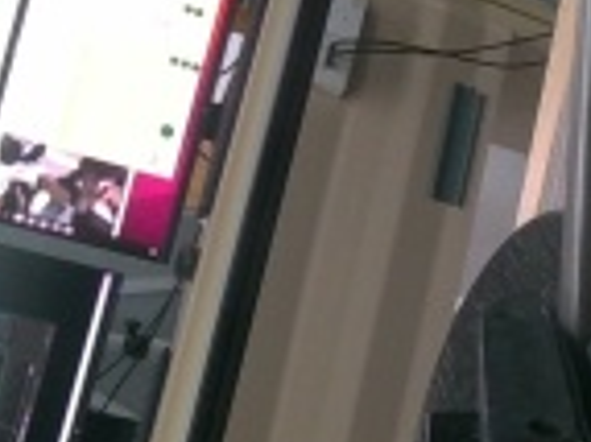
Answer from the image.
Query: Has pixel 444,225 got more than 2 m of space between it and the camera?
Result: Nope
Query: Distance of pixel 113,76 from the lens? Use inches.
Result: 68.9 in
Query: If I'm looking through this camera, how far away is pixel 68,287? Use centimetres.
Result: 175.3 cm
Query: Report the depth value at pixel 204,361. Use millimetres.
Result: 1111 mm
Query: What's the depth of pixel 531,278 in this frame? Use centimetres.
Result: 36.3 cm
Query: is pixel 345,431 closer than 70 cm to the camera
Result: Nope
